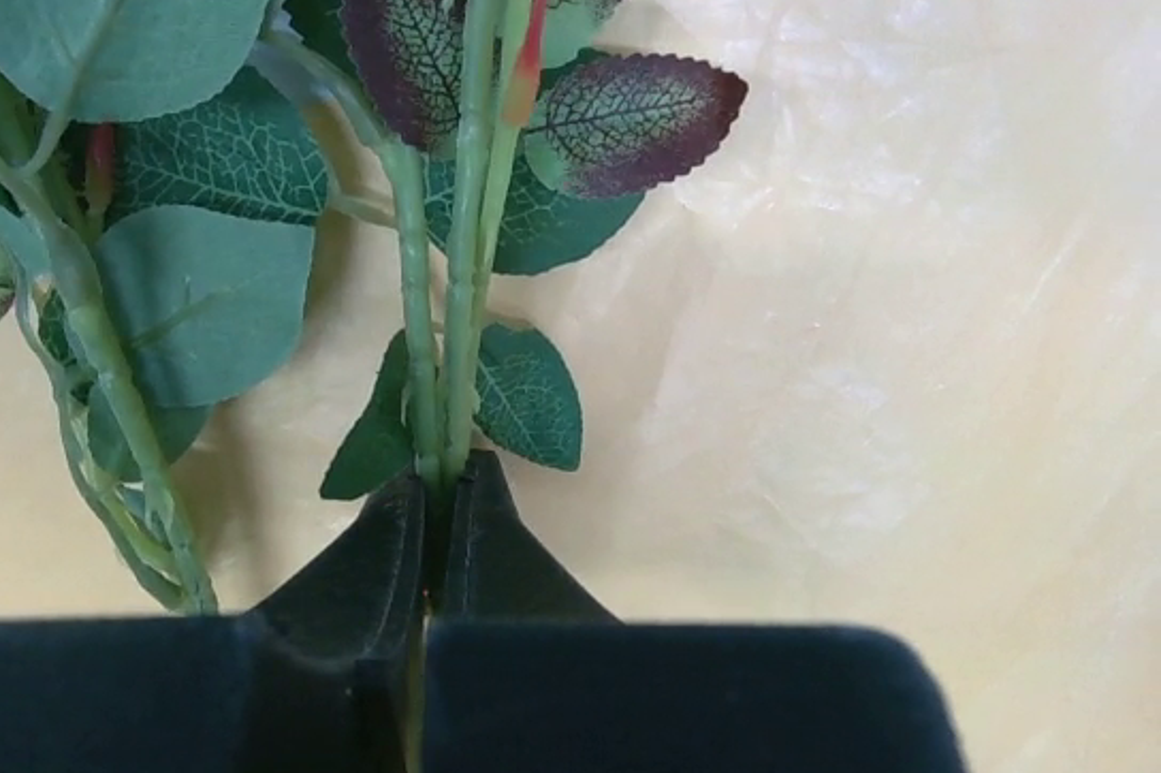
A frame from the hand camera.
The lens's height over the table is 13 centimeters.
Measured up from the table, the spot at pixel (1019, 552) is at 0 centimeters.
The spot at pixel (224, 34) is 4 centimeters above the table.
